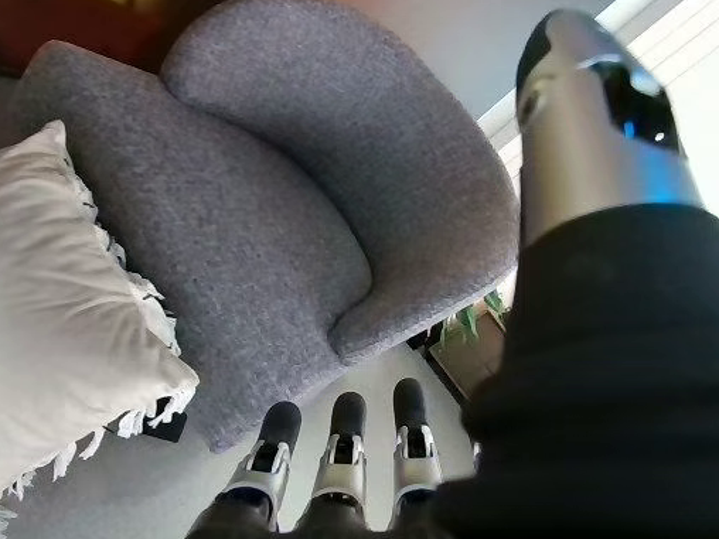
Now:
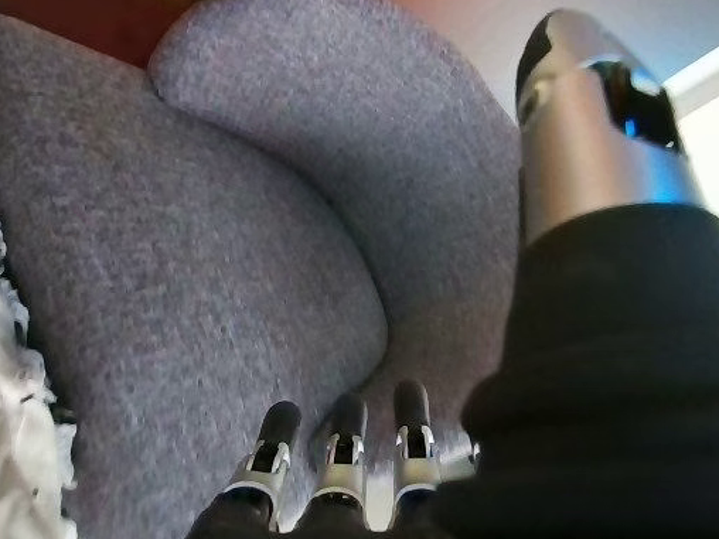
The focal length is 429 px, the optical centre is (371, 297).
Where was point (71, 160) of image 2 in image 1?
[136, 142]
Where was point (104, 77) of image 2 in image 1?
[135, 82]
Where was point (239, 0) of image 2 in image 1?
[229, 14]
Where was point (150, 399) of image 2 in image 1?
[225, 295]
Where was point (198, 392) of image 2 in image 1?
[253, 293]
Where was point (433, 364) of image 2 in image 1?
[410, 279]
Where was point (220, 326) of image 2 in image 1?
[255, 252]
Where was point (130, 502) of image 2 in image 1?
[222, 361]
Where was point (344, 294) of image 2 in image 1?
[334, 240]
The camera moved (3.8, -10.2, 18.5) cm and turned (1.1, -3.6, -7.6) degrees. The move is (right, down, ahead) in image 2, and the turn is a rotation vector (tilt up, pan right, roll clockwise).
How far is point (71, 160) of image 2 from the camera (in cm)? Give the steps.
Match in image 1: (136, 142)
Lens distortion: small
Corrected for the turn = (136, 142) rotated by (-1.1, 3.6, 7.6) degrees = (192, 129)
Disparity in x = 192 - 71 = 121 px
Pixels from centre = 192 - 371 = -179 px
Depth = (focal length * move right - pixels from centre * move ahead) / disparity = (429 * 3.8 - (-179) * 18.5) / 121 = (1630.2 - (-3311.5)) / 121 = 4941.7 / 121 = 40.8 cm
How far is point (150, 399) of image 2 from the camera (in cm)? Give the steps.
Match in image 1: (225, 295)
Lens distortion: small
Corrected for the turn = (225, 295) rotated by (-1.1, 3.6, 7.6) degrees = (255, 286)
Disparity in y = 286 - 399 = -113 px
Pixels from centre = 286 - 297 = -11 px
Depth = (focal length * move down - pixels from centre * move ahead) / disparity = (429 * (-10.2) - (-11) * 18.5) / (-113) = (-4375.8 - (-203.5)) / (-113) = -4172.3 / (-113) = 36.9 cm
